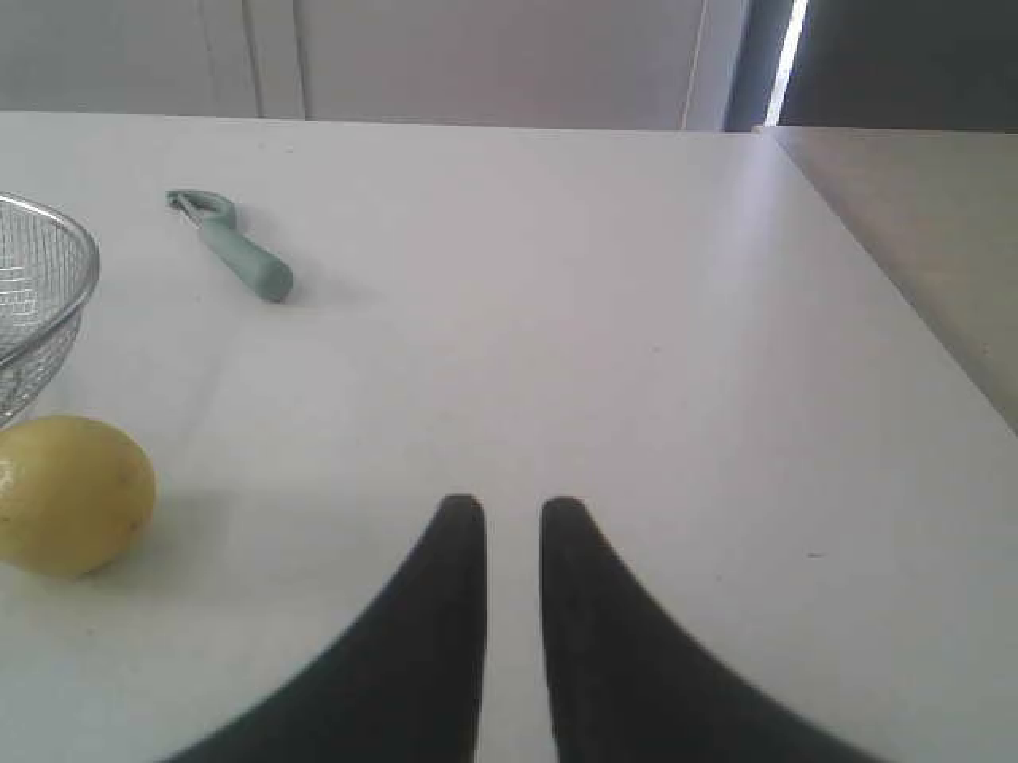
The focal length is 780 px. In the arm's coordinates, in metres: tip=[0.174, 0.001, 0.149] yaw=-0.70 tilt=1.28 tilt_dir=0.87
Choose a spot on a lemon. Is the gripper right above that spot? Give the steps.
Lemon: pixel (72, 495)
Where the gripper would land: below the picture
Error right in the picture ≈ -0.149 m
Error up in the picture ≈ 0.118 m
Picture right, in the arm's axes = (cos(yaw), sin(yaw)) = (cos(-0.70), sin(-0.70)) = (0.765, -0.644)
Picture up, in the arm's axes = (-sin(yaw), cos(yaw)) = (0.644, 0.765)
Move = error right * picture right + error up * picture up = -0.149 * (0.765, -0.644) + 0.118 * (0.644, 0.765) = (-0.038, 0.186) m
Goal = tip + move = (0.174, 0.001) + (-0.038, 0.186) = (0.136, 0.187) m
Distance to move = sqrt((-0.038)^2 + 0.186^2) = 0.190 m
Lined up (within 0.02 m)? 0.190 >= 0.02, so no
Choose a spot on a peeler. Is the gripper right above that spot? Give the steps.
Peeler: pixel (233, 242)
Where the gripper would land: below the picture
Error right in the picture ≈ -0.160 m
Error up in the picture ≈ 0.345 m
Picture right, in the arm's axes = (cos(yaw), sin(yaw)) = (cos(-0.70), sin(-0.70)) = (0.765, -0.644)
Picture up, in the arm's axes = (-sin(yaw), cos(yaw)) = (0.644, 0.765)
Move = error right * picture right + error up * picture up = -0.160 * (0.765, -0.644) + 0.345 * (0.644, 0.765) = (0.100, 0.367) m
Goal = tip + move = (0.174, 0.001) + (0.100, 0.367) = (0.274, 0.368) m
Distance to move = sqrt(0.100^2 + 0.367^2) = 0.380 m
Lined up (within 0.02 m)? 0.380 >= 0.02, so no
